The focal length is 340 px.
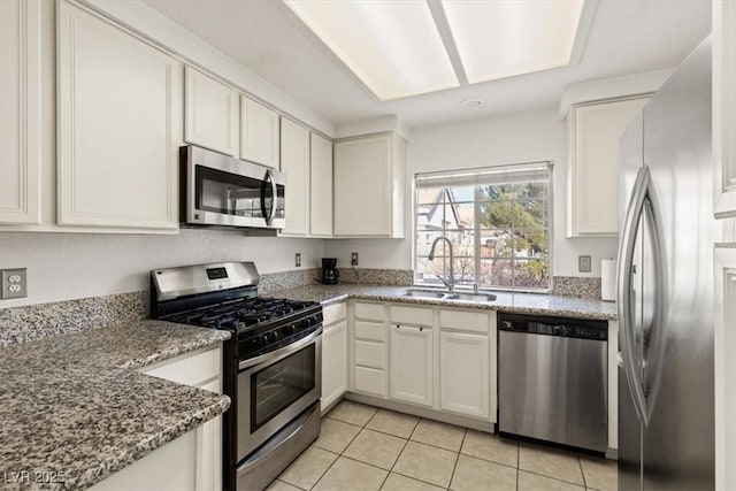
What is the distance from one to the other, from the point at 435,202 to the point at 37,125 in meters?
2.69

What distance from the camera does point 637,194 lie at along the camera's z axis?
1.12 metres

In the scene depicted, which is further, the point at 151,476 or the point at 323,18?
the point at 323,18

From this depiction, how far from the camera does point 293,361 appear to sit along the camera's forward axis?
2.01 metres

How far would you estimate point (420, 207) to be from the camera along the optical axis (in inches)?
128

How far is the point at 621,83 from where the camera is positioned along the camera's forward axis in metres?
2.19

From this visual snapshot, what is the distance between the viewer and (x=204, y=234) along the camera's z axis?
2244 mm

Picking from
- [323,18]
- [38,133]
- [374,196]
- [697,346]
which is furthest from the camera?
[374,196]

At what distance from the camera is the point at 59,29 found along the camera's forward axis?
127 centimetres

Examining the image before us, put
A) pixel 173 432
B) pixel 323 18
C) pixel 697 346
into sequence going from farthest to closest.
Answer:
1. pixel 323 18
2. pixel 697 346
3. pixel 173 432

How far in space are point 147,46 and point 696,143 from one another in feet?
6.96

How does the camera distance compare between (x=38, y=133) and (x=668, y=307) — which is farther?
(x=38, y=133)

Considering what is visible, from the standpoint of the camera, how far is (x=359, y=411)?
2.62m

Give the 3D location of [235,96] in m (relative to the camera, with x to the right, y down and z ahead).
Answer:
(-0.82, -0.92, 2.08)

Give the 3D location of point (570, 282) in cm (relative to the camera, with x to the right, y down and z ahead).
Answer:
(158, 29, 261)

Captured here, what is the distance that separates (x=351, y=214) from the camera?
309 centimetres

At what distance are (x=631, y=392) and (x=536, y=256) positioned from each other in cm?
176

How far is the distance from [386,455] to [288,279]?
5.18 ft

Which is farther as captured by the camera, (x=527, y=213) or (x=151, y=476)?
(x=527, y=213)

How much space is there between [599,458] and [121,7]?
346 centimetres

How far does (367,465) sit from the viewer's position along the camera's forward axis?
1984 mm

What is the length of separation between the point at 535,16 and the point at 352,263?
2.38 meters

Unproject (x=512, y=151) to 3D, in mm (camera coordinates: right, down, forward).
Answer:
(1220, -797, 2842)
